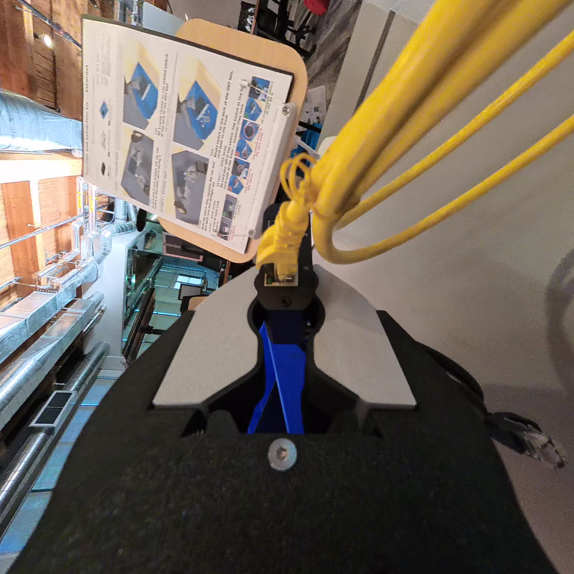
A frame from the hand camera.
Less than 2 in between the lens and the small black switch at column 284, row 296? no
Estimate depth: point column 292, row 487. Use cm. The depth is 4.5 cm.
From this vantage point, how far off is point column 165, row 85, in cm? I'd estimate 40.7 cm.
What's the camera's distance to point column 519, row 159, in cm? That's 15.3 cm.
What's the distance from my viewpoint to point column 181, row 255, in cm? The camera is 196.4 cm from point column 181, row 255.
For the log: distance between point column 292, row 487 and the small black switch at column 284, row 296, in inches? My estimate is 2.4 in.
